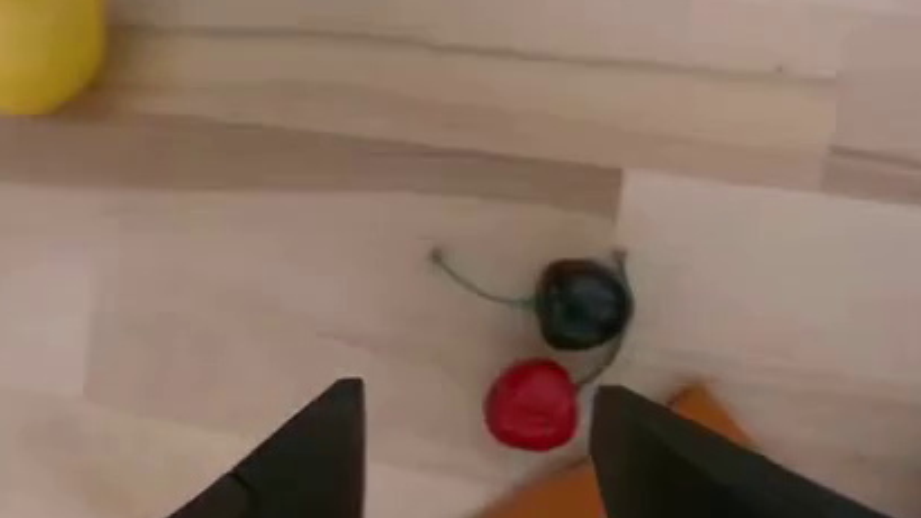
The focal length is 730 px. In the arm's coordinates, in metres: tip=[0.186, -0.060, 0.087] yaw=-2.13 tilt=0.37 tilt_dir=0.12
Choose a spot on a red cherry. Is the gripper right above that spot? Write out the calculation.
Red cherry: at (532, 415)
Spot straight below the gripper: (520, 328)
Gap right in the picture ~ 0.005 m
Gap up in the picture ~ -0.021 m
Picture right, in the arm's axes = (cos(yaw), sin(yaw)) = (cos(-2.13), sin(-2.13)) = (-0.531, -0.848)
Picture up, in the arm's axes = (-sin(yaw), cos(yaw)) = (0.848, -0.531)
Move = gap right * picture right + gap up * picture up = 0.005 * (-0.531, -0.848) + (-0.021) * (0.848, -0.531) = (-0.020, 0.007) m
Target = tip + move = (0.186, -0.060) + (-0.020, 0.007) = (0.166, -0.053) m
Length of the move = sqrt((-0.020)**2 + 0.007**2) = 0.021 m
Lined up (within 0.02 m)? 0.021 >= 0.02, so no
